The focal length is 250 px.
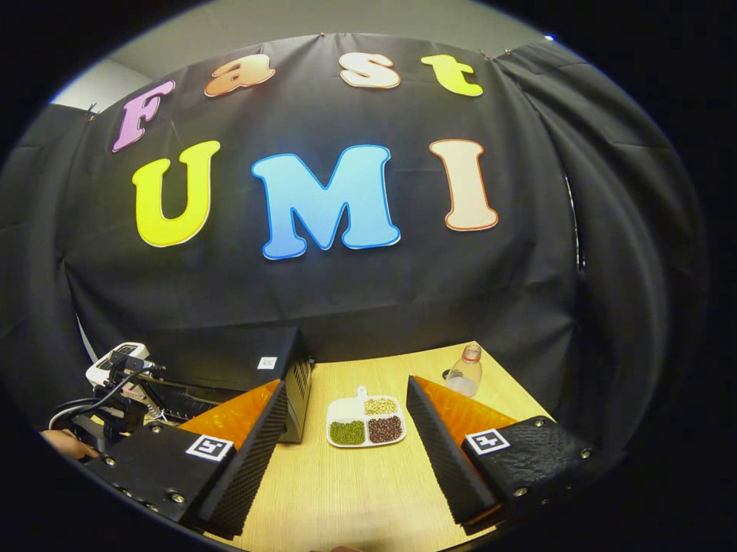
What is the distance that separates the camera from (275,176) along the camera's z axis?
48.0 centimetres

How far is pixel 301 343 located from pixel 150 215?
1.840 ft

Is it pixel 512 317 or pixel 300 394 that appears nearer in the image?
pixel 300 394

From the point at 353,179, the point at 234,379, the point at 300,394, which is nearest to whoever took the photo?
the point at 234,379

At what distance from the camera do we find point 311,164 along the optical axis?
48.7cm

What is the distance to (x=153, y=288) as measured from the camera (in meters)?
0.483

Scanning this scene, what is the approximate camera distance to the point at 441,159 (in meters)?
0.517

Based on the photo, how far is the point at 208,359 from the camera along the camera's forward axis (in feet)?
1.185

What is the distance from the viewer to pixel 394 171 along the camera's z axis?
51.2 cm

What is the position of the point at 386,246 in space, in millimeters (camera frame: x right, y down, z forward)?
(42, -76, 549)

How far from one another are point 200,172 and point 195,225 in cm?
15.6

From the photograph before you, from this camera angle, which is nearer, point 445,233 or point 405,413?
point 405,413

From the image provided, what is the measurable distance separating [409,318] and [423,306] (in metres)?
0.049

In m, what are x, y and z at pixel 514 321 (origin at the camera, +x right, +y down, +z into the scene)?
(0.445, 0.150, 0.633)

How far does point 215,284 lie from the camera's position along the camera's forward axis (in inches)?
20.26

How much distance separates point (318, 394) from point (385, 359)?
213mm

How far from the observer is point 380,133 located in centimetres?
49.0
